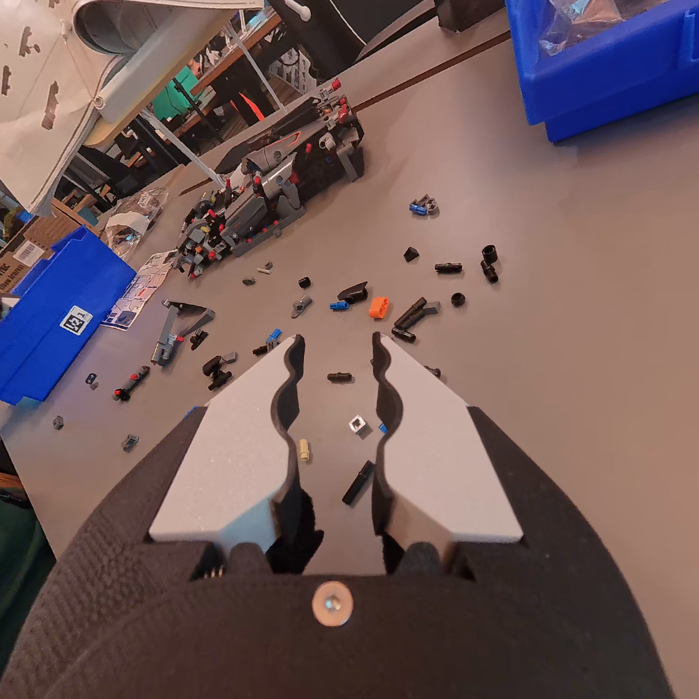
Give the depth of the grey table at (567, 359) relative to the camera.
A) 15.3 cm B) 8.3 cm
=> A
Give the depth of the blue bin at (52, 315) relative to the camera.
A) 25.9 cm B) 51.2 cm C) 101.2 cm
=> B
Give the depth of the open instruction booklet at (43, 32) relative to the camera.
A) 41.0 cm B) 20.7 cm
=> A
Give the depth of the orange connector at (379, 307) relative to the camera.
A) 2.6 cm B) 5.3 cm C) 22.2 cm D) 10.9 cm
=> C
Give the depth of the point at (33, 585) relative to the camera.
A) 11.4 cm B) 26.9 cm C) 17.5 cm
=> B
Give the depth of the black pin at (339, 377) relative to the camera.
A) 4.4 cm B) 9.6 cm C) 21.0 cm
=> C
